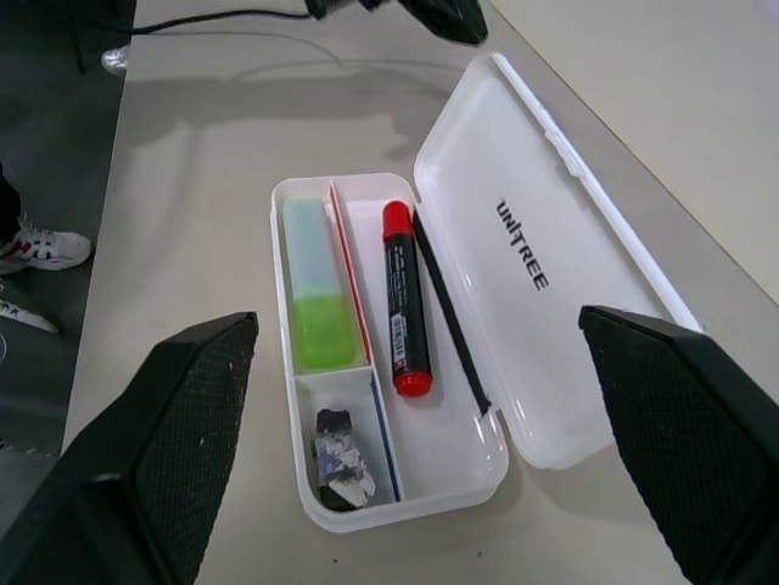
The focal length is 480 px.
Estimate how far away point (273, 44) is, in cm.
42.6
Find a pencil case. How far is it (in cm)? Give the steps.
Position in the image: (536, 251)
Opposite edges: (290, 412), (614, 206)
Span in the image = √((614 - 290)² + (412 - 206)²) = 384 px
Real span ≈ 16.0 cm
Depth = focal length × real span / span in the image = 480 × 16.0 / 384 = 20.0 cm
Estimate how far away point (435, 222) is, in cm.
28.2
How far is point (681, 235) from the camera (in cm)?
32.7
